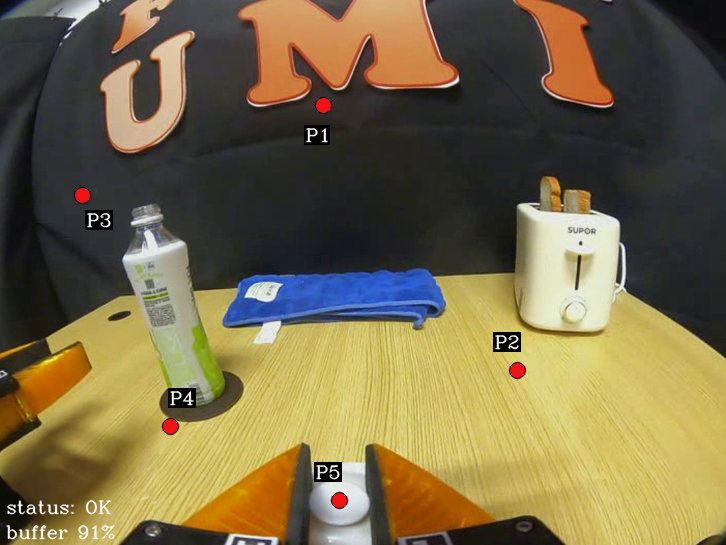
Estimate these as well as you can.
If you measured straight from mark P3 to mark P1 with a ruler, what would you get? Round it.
66 cm
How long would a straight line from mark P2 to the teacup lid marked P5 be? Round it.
27 cm
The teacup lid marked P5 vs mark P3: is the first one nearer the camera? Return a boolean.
True
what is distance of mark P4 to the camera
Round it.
24 cm
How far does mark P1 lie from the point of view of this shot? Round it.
53 cm
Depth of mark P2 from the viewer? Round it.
31 cm
